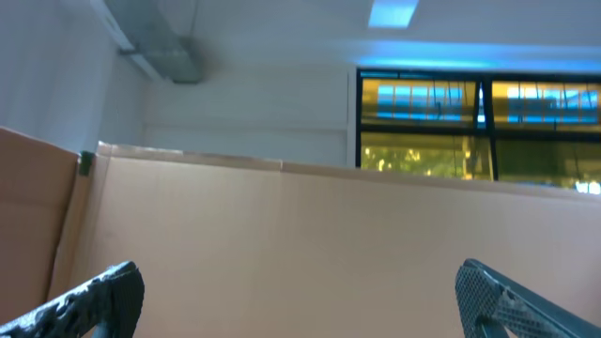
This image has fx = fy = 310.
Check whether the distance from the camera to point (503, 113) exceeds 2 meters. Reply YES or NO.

YES.

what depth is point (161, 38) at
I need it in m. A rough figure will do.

2.23 meters.

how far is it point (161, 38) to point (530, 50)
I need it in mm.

2865 millimeters.

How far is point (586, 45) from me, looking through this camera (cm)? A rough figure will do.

234 centimeters.

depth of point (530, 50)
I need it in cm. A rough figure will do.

240 centimeters.

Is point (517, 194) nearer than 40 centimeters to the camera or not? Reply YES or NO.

NO.

